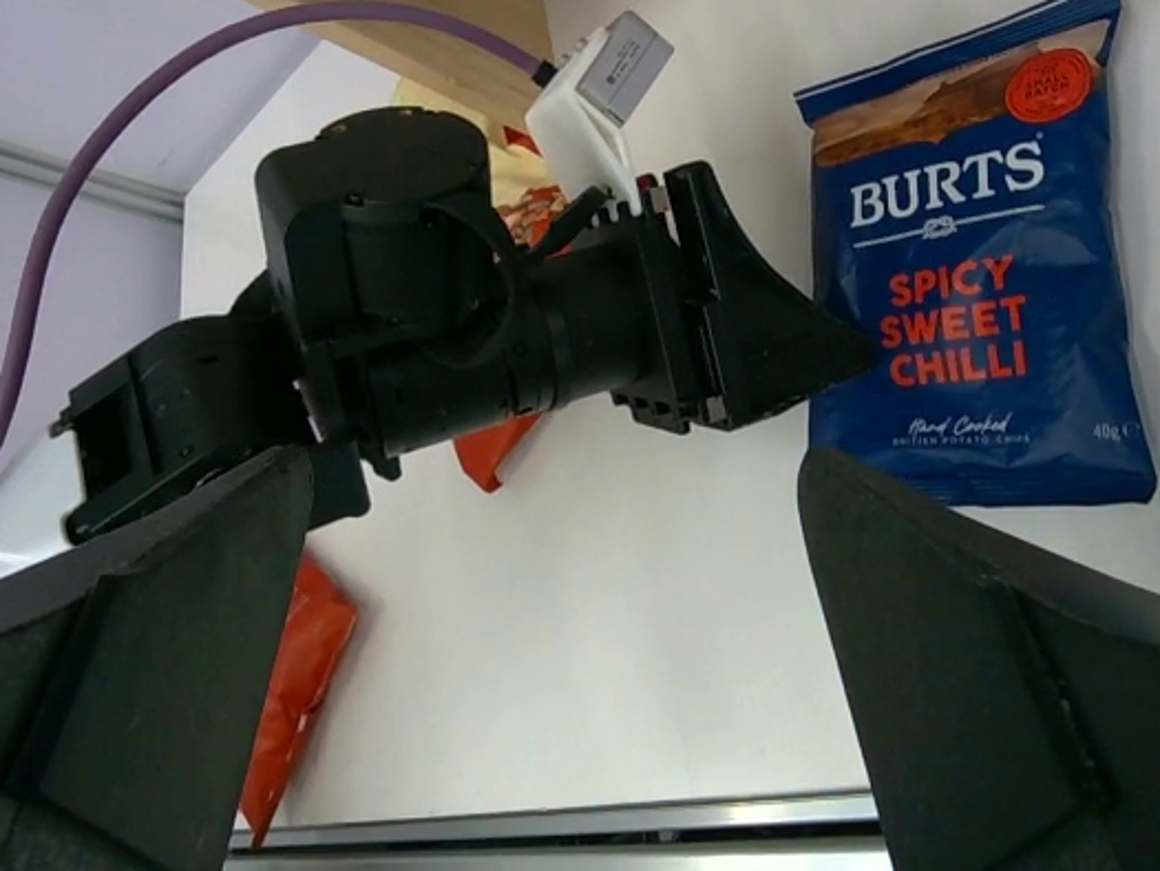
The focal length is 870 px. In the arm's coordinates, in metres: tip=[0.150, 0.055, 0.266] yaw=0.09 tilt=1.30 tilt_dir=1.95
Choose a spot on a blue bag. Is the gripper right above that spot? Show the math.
Blue bag: at (962, 219)
Going straight down, the gripper lands at: (1053, 541)
Gap right in the picture ≈ -0.004 m
Gap up in the picture ≈ 0.124 m
Picture right, in the arm's axes = (cos(yaw), sin(yaw)) = (cos(0.09), sin(0.09)) = (0.996, 0.090)
Picture up, in the arm's axes = (-sin(yaw), cos(yaw)) = (-0.090, 0.996)
Move = gap right · picture right + gap up · picture up = -0.004 · (0.996, 0.090) + 0.124 · (-0.090, 0.996) = (-0.015, 0.123) m
Goal = tip + move = (0.150, 0.055) + (-0.015, 0.123) = (0.135, 0.178) m
Distance to move = √((-0.015)² + 0.123²) = 0.124 m
Lined up (within 0.02 m)? 0.124 ≥ 0.02, so no
